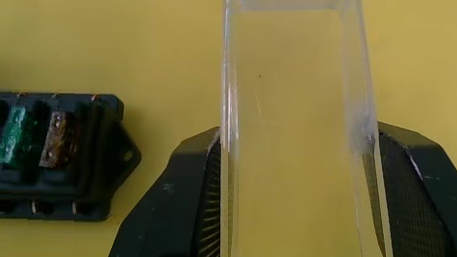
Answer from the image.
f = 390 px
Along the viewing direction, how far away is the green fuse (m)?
0.132 m

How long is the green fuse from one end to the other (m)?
0.020 m

